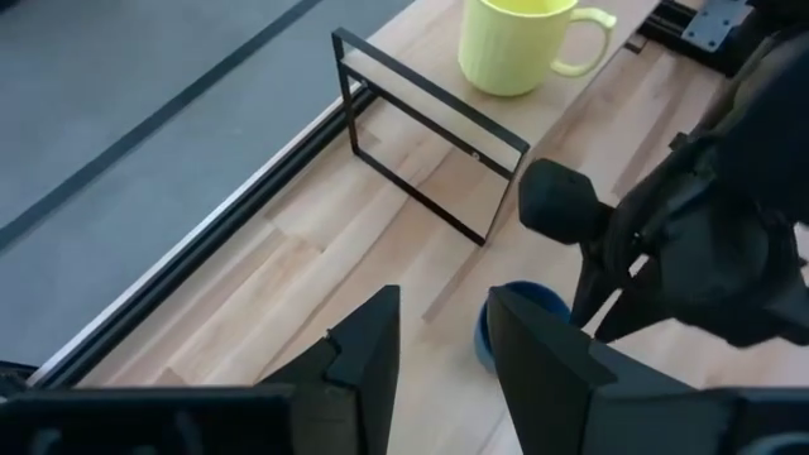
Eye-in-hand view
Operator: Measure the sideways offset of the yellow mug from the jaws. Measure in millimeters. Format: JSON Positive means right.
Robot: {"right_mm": 66}
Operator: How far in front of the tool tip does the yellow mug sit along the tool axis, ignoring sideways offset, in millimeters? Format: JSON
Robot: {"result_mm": 235}
